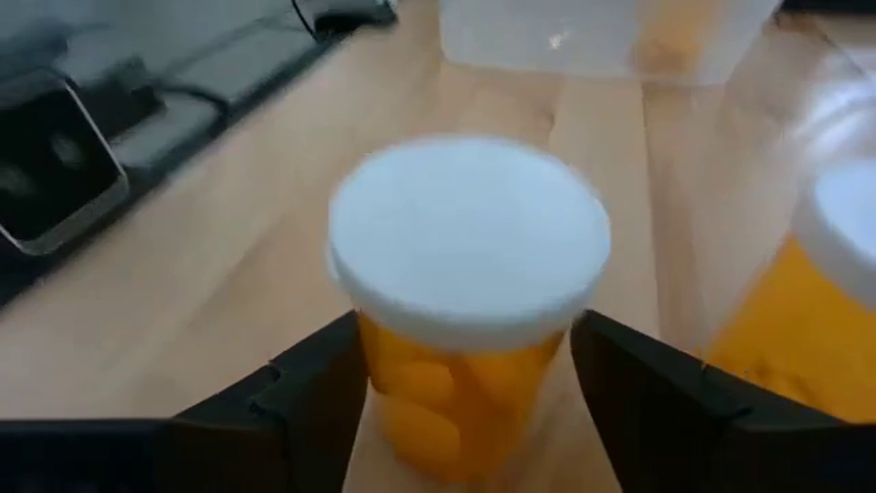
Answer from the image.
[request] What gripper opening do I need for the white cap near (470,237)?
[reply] 0.04 m
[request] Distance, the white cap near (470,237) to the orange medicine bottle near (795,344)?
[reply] 0.06 m
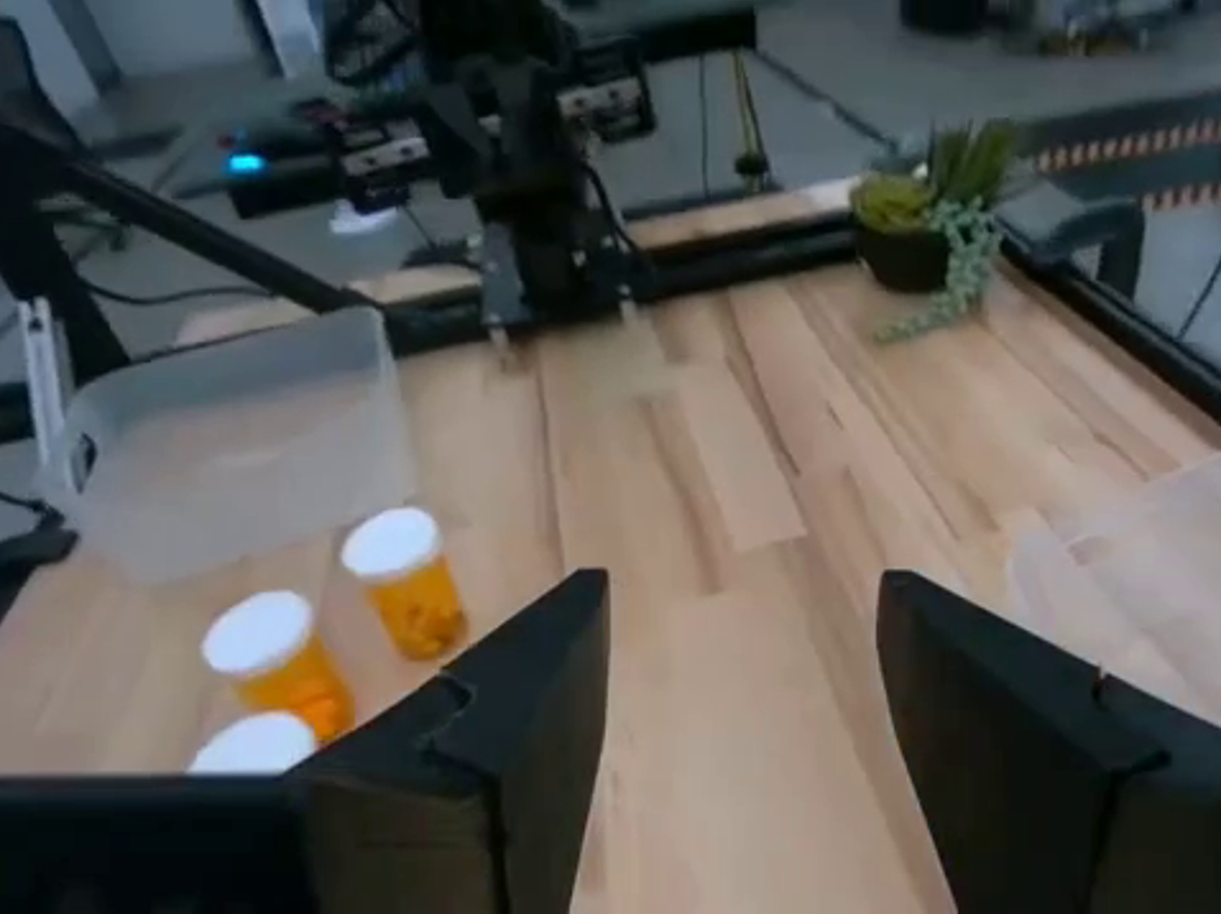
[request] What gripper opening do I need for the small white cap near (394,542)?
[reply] 0.04 m
